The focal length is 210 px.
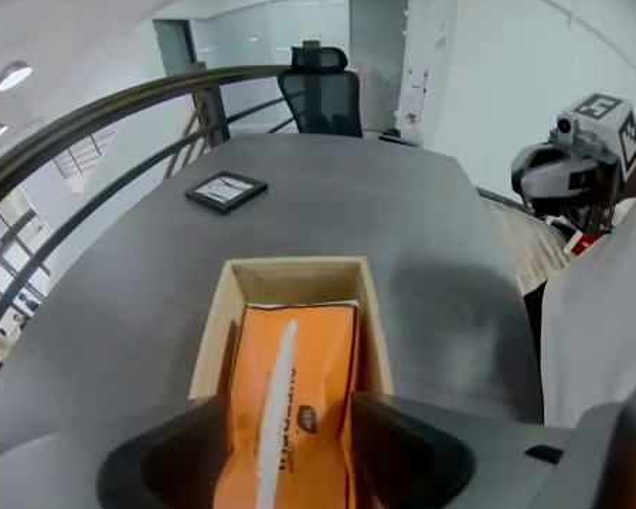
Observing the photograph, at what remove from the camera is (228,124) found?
2.852 feet

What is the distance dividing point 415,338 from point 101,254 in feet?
1.713

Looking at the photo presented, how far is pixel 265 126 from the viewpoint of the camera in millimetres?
3664

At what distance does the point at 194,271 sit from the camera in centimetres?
26.1

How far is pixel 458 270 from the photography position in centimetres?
27.6

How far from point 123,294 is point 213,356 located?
234 millimetres

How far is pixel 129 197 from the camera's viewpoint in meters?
1.641

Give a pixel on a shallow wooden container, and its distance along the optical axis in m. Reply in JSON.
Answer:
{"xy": [292, 270], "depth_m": 0.170}

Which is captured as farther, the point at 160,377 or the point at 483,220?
the point at 483,220

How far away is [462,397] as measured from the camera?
155 mm

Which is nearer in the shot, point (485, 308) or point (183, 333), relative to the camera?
point (183, 333)

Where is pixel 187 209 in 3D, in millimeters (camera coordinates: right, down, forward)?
(-251, -97, 379)

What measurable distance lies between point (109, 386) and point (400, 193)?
1.788 feet

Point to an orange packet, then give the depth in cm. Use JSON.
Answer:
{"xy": [286, 413], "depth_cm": 9.7}

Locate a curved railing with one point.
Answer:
(60,155)

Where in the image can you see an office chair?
(319, 71)

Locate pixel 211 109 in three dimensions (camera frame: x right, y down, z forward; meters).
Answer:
(-0.432, -0.639, 0.793)

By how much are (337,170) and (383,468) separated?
1.684 feet

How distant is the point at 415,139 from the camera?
247.3 cm

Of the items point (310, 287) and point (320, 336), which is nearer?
point (320, 336)

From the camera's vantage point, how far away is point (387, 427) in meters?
0.056
